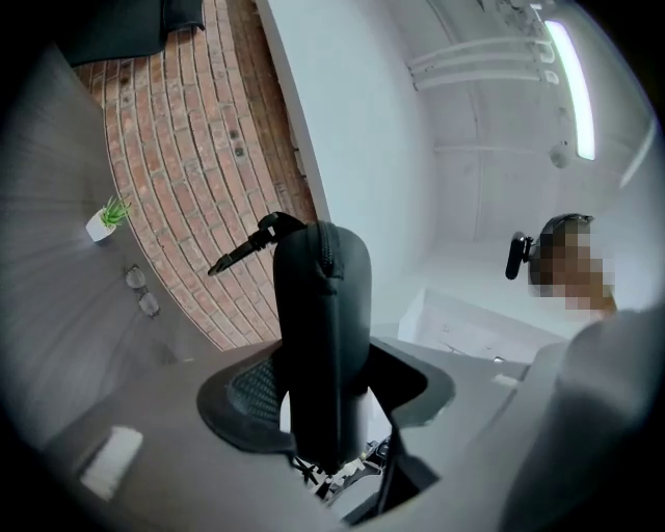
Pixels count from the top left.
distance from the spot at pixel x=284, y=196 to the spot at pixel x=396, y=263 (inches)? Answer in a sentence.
Between the spot at pixel x=284, y=196 and the spot at pixel x=396, y=263, the distance is 35.7 inches.
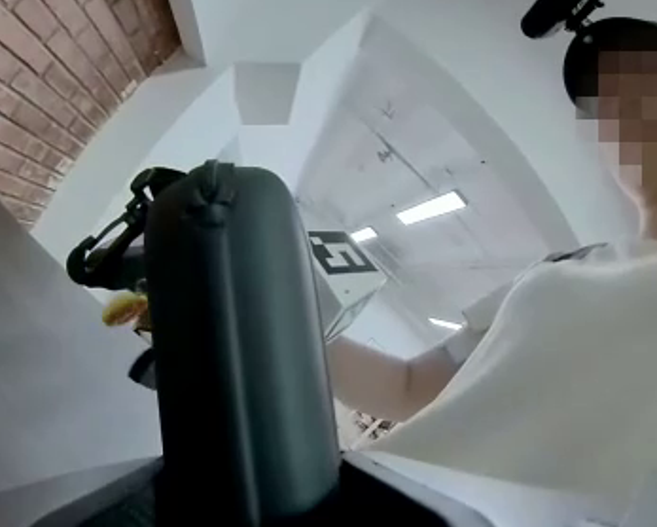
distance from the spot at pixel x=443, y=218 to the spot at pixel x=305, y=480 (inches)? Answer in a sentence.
Between the spot at pixel x=443, y=218 and the spot at pixel x=305, y=480, the distance is 154.3 inches.
